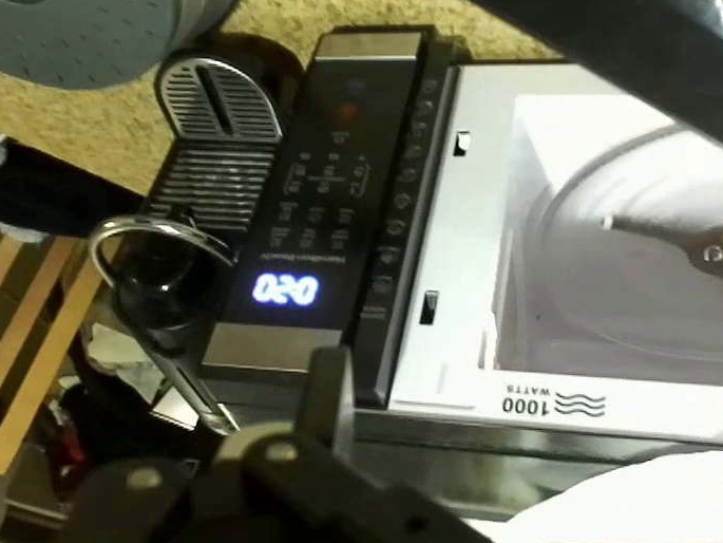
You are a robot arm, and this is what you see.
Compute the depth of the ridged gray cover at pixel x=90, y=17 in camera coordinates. Depth: 51.4 cm.
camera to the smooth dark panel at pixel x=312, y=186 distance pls Estimated at 47.0 cm.
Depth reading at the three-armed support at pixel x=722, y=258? Estimated at 60.8 cm.
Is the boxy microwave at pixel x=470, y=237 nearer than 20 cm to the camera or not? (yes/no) no
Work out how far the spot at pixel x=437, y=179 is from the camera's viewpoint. 49.3 cm or so.
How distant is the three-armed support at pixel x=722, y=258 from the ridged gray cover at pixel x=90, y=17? They're about 49.6 cm apart.
